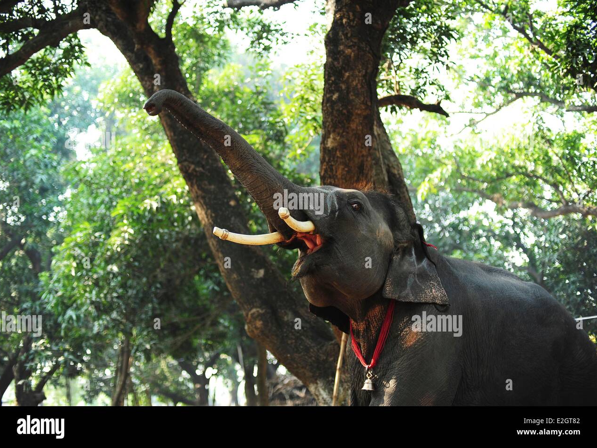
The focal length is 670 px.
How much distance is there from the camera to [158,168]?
11.9 meters

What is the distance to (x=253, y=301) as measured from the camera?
289 inches

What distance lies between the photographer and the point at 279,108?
12820 millimetres

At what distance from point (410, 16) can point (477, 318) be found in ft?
15.4

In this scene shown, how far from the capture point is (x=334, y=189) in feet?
12.4

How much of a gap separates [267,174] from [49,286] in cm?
1144

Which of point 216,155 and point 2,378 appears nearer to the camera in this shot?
point 216,155

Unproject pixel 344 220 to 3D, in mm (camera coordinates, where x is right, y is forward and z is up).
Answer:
(246, 3584, 19)

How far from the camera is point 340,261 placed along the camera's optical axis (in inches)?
138

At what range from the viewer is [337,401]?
20.1ft

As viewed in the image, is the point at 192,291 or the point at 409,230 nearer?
the point at 409,230

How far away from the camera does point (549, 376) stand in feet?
12.9

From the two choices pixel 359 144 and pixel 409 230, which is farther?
pixel 359 144

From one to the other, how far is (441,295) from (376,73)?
9.83ft

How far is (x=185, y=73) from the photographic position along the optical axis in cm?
1316

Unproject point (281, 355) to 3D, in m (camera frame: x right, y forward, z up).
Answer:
(-0.18, 7.35, -1.45)

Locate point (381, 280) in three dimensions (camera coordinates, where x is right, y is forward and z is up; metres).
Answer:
(0.47, 3.77, -0.32)

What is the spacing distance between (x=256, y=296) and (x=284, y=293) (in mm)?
323

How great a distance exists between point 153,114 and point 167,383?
71.4 ft

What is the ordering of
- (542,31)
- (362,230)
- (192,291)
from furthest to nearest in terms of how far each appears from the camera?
(192,291), (542,31), (362,230)

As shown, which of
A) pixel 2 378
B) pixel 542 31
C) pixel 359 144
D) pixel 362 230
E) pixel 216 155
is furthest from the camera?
pixel 2 378

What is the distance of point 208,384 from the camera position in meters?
21.0

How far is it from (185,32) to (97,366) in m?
9.53
